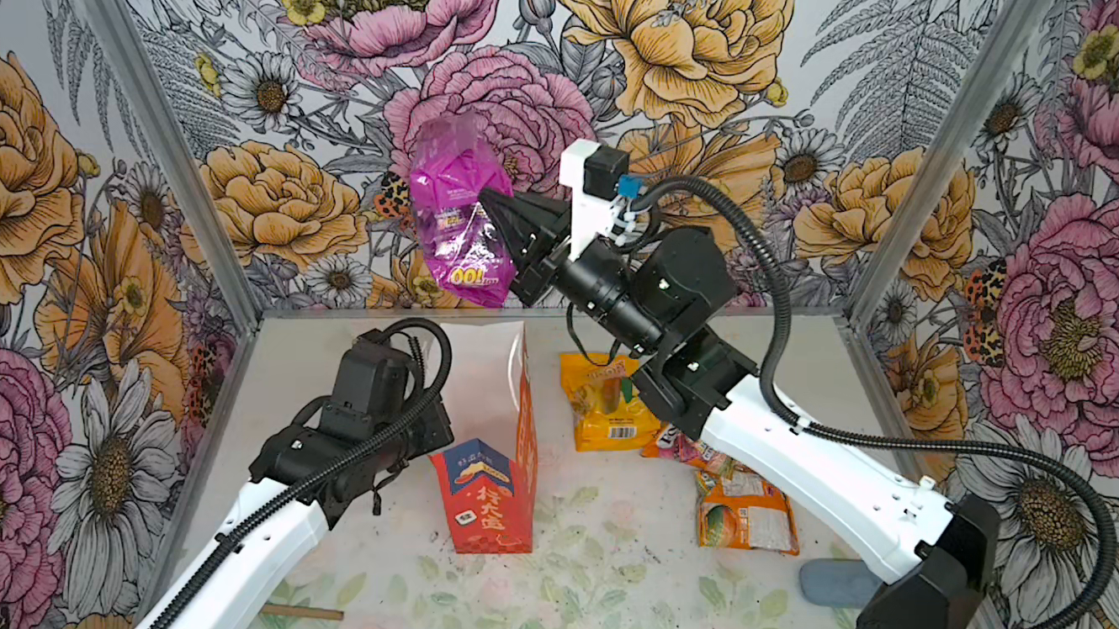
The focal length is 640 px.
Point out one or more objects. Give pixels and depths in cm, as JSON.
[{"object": "wooden toy mallet", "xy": [271, 609], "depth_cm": 87.4}]
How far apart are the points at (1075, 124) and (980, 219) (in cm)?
18.2
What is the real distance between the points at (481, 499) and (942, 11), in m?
0.901
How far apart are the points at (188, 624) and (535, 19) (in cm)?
82.3
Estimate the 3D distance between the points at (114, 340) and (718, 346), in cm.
79.6
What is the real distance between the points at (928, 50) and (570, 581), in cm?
90.7
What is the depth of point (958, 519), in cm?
45.8
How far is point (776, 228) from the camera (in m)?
1.131
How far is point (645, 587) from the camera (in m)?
0.899
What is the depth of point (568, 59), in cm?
90.9
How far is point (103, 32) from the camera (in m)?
0.833
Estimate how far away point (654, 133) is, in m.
0.999
